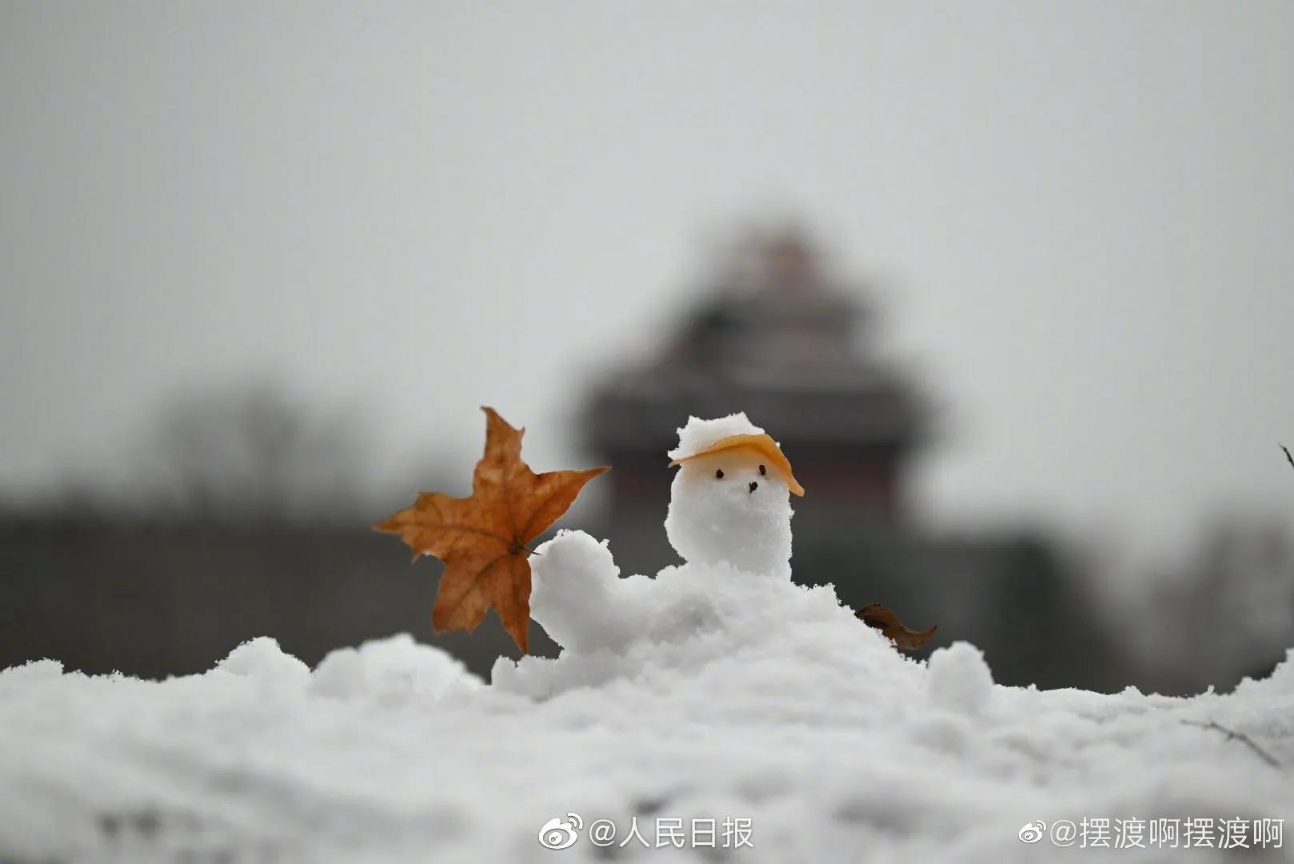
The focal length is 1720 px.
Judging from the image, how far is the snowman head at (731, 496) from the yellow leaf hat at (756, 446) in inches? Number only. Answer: 1
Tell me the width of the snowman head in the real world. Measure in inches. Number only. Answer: 2
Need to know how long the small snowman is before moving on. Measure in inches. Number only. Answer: 5
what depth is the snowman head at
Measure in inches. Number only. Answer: 30
